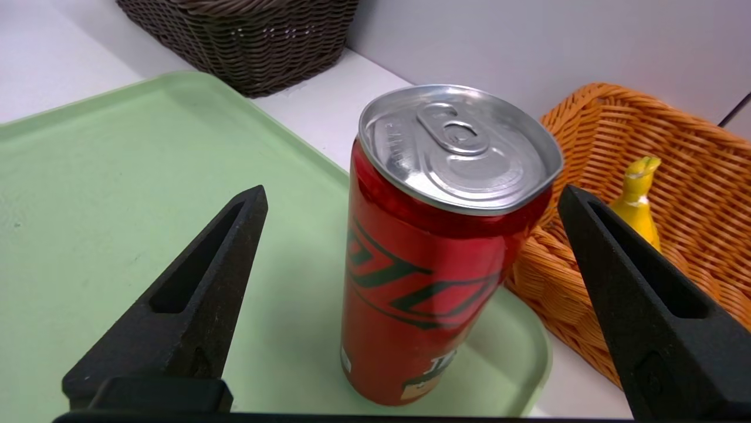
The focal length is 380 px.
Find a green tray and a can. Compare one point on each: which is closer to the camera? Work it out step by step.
Green tray: at (126, 165), depth ≈ 28.1 cm
Can: at (457, 159), depth ≈ 9.8 cm
Comparison: 9.8 < 28.1
Answer: can
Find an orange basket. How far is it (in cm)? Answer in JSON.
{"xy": [611, 124], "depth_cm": 28.5}
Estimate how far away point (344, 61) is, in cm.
43.8
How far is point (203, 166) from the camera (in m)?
0.292
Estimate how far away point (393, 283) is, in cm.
11.5
